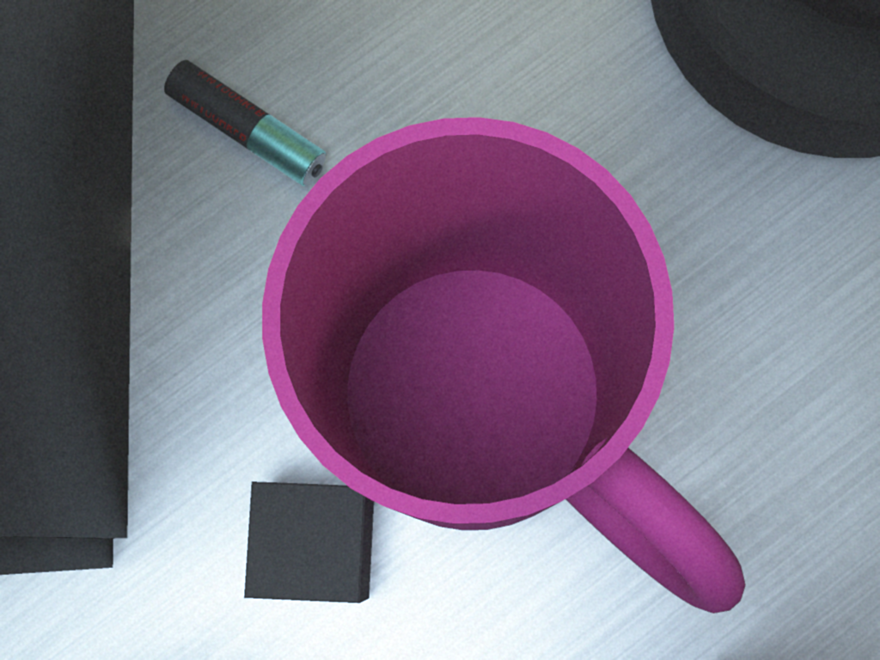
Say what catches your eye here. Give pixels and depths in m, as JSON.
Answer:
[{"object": "battery", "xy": [245, 122], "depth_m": 0.328}]

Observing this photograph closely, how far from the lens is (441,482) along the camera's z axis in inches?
12.53

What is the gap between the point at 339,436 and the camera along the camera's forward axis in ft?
0.871

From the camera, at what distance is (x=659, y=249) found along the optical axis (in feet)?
0.702

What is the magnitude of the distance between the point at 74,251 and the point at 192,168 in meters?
0.059

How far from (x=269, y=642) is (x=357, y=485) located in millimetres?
123

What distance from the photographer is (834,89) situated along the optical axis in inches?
11.77

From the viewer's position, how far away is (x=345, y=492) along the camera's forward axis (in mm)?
296

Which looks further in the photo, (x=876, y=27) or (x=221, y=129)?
(x=221, y=129)

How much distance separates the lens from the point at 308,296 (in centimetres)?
24.2

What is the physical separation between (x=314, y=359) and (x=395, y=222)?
0.032 m

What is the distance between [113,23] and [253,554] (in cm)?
13.6

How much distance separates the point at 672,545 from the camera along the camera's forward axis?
22.3cm

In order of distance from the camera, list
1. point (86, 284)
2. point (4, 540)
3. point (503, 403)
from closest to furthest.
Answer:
point (4, 540), point (86, 284), point (503, 403)

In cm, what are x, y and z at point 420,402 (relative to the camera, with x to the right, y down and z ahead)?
(-0.5, 1.8, 32.2)

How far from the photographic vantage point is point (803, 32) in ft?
0.989

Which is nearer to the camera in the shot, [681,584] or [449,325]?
[681,584]

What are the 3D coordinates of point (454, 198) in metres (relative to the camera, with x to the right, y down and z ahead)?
(0.003, -0.026, 0.258)
